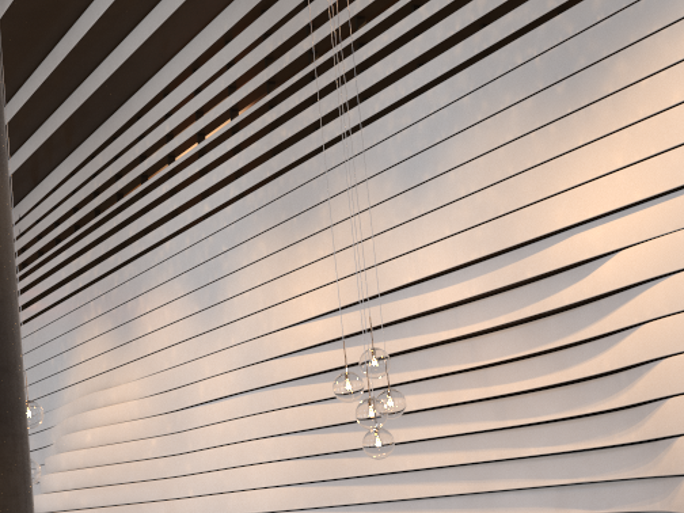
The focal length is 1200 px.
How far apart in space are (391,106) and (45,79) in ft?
14.8

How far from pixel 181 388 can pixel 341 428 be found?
2.16 metres

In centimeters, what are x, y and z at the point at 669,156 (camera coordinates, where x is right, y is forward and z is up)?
(145, 544, 44)

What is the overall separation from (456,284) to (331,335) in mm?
1309

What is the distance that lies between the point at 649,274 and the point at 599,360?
685 mm

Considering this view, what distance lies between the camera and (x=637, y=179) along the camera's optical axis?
5.59 m

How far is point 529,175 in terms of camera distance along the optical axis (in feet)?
20.4

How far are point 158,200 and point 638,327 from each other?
5482mm

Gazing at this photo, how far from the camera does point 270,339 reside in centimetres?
846

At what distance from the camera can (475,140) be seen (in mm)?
6584

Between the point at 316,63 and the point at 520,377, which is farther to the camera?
the point at 316,63

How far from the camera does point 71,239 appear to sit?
11993mm

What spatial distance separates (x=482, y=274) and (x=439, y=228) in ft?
1.37

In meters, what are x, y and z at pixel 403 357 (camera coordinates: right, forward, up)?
(0.38, 7.39, -0.63)

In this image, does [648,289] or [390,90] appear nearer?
[648,289]

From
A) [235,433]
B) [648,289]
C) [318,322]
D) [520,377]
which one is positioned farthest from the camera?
[235,433]

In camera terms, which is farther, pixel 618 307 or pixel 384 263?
pixel 384 263

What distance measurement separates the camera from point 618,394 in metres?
6.00

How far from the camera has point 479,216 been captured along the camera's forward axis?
6.54 meters

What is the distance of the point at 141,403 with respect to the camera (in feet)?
33.5

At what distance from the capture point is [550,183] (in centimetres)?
608

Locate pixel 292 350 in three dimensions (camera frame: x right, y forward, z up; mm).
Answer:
(-341, 8209, -651)

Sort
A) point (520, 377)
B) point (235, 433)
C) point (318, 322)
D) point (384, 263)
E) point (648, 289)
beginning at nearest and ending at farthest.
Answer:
point (648, 289), point (520, 377), point (384, 263), point (318, 322), point (235, 433)
